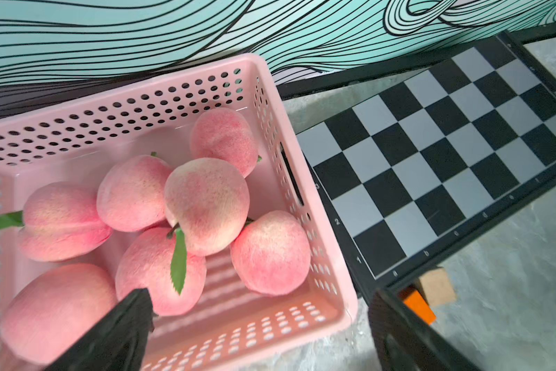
Query: If a push sent the peach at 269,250 sliding toward the wooden block at 434,286, which direction would it head from the camera's viewpoint, right or left?
Result: right
Query: Which sits closer to the frame's right border: the wooden block at 434,286 or the peach?
Result: the wooden block
Query: Is the arm less likely to bump nearby things while moving the wooden block at 434,286 than while moving the peach?
Result: yes
